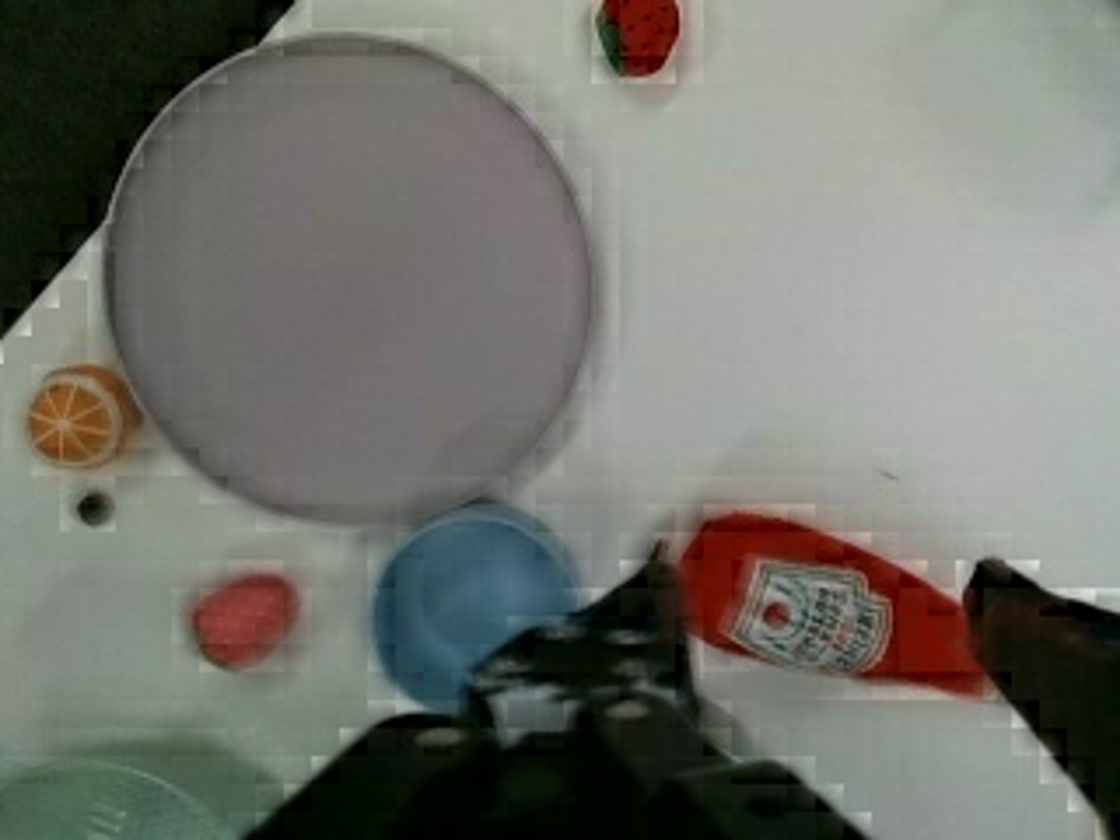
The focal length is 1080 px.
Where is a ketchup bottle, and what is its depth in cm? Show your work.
Pixel: (803, 603)
Endpoints: (821, 670), (856, 549)
Apparent size = √((856 - 821)² + (670 - 549)²) = 126 px
Real size ≈ 6.6 cm
Distance from the camera = focal length × real size / apparent size = 1080 × 6.6 / 126 = 56.6 cm
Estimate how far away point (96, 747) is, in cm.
57.4
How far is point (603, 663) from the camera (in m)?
0.124
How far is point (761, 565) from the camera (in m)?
0.560
